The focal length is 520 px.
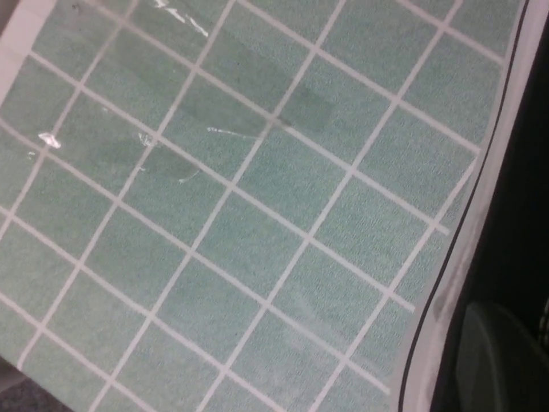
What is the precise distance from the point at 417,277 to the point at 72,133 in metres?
0.20

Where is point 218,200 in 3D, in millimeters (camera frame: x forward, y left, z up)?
(270, 29, 3)

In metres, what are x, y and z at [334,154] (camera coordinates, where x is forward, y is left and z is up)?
(0.258, -0.030, 0.026)

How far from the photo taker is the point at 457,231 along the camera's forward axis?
0.801 ft

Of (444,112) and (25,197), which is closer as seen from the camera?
(444,112)

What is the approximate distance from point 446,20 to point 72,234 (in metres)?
0.22

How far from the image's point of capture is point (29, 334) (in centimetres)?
29.1

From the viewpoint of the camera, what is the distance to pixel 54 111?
28.9 centimetres

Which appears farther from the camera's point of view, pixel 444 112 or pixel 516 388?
pixel 444 112

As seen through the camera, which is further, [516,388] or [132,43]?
[132,43]

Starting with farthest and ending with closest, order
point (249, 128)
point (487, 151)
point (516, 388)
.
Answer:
point (249, 128) → point (487, 151) → point (516, 388)

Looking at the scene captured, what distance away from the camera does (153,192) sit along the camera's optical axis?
277 millimetres

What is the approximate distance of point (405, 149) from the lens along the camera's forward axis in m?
0.25

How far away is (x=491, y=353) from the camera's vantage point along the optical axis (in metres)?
0.09

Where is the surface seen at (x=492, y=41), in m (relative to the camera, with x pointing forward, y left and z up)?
(0.242, -0.103, 0.078)

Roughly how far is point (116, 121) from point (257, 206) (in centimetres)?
8.9

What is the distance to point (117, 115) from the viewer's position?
0.924 feet

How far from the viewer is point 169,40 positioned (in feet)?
0.90

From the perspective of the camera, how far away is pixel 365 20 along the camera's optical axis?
0.835ft

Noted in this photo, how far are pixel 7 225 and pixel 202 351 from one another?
130 millimetres

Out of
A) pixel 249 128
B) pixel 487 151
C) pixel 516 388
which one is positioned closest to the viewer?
pixel 516 388

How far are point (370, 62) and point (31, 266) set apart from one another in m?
0.21

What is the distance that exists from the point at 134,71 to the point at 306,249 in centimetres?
13.1
